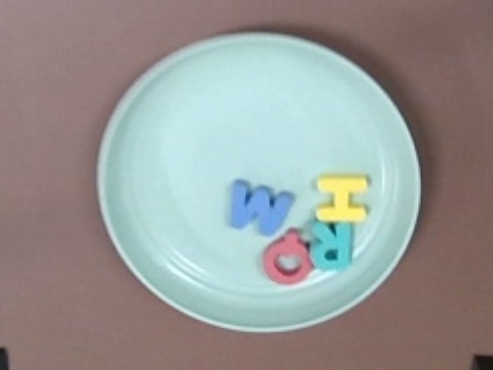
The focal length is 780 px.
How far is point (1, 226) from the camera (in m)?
0.522
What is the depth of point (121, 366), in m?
0.552
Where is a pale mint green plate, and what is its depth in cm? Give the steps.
Location: (274, 111)
Edge pixels: (99, 181), (419, 181)
Size in pixels = 419 - 99 = 320 px
True size ≈ 20.0 cm
Depth = focal length · true size / size in pixels = 780 · 20.0 / 320 = 48.8 cm
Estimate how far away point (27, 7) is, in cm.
48.0
